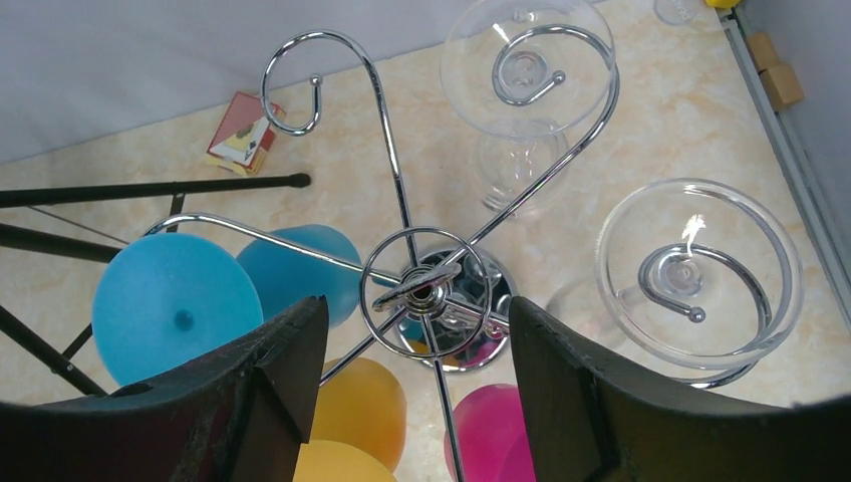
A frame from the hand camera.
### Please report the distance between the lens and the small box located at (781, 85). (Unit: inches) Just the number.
21

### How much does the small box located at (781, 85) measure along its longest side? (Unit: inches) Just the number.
2

